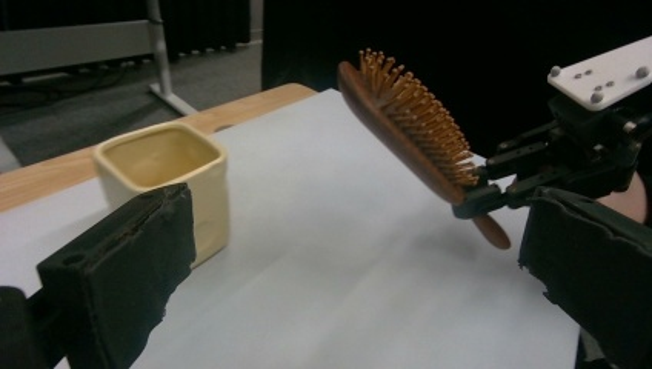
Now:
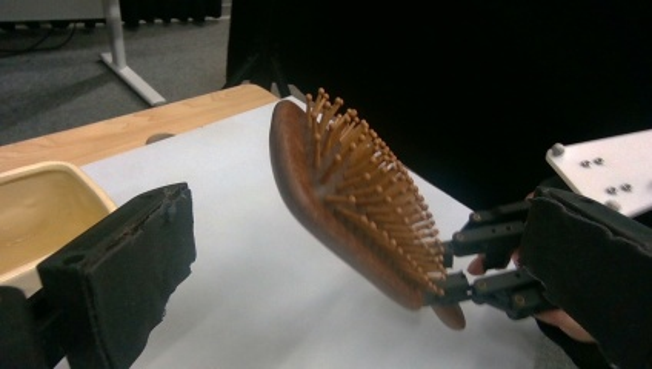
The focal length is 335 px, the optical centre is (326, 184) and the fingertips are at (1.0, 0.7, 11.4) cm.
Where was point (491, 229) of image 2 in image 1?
[516, 152]
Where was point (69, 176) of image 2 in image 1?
[184, 133]
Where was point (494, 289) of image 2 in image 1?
[523, 190]
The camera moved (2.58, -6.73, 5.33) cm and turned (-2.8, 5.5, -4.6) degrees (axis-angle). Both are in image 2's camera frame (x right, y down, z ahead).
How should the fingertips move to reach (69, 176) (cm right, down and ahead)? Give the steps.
Same point in image 1: (184, 133)
Lens distortion: small
With the camera's turn undone = (184, 133) rotated by (2.8, -5.5, 4.6) degrees = (148, 100)
Shift in x = 148 - 69 = 79 px
Pixels from centre = 148 - 326 = -178 px
Depth = (focal length · move right - pixels from centre · move ahead) / shift = (335 · 2.58 - (-178) · 5.33) / 79 = (864.3 - (-948.74)) / 79 = 1813.04 / 79 = 22.9 cm
Right of the camera = (x - centre x) · depth / focal length = (69 - 326) · 22.9 / 335 = -17.6 cm
Down from the camera = (y - centre y) · depth / focal length = (176 - 184) · 22.9 / 335 = -0.5 cm
From the fingertips = (right, down, depth) - fingertips = (-17.6, -0.5, 22.9) - (1.0, 0.7, 11.4) = (-18.6, -1.2, 11.5) cm
Would the fingertips close on that exact spot? no
